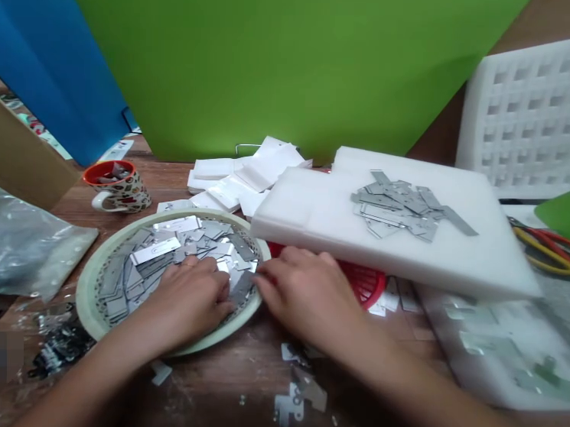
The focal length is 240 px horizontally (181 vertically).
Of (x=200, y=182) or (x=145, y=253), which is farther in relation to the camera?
(x=200, y=182)

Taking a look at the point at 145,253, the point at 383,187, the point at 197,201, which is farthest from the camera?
the point at 197,201

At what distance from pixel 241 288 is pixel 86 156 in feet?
1.75

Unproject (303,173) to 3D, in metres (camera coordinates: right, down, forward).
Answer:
(0.029, -0.089, 0.393)

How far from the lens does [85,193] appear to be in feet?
1.64

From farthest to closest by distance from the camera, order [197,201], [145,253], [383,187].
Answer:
[197,201] → [383,187] → [145,253]

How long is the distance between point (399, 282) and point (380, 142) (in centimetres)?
39.6

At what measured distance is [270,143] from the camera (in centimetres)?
49.7

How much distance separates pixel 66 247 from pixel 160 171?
0.903ft

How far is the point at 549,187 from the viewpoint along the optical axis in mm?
497

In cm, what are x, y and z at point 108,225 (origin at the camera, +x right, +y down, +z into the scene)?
(-33.8, 3.1, 44.1)

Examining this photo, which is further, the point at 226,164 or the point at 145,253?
the point at 226,164

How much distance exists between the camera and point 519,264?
33.3 cm

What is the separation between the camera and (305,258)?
27.4 cm

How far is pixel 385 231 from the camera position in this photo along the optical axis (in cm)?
32.5

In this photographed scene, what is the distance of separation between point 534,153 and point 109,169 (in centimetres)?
75.9

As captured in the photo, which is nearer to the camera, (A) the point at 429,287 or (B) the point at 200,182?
(A) the point at 429,287

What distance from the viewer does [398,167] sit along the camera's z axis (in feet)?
1.44

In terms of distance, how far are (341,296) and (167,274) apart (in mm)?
194

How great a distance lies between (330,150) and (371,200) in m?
0.25

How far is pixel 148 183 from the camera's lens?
1.696ft

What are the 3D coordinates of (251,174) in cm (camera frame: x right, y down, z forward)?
(-7.0, -10.6, 47.8)

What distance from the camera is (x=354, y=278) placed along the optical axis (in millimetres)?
421
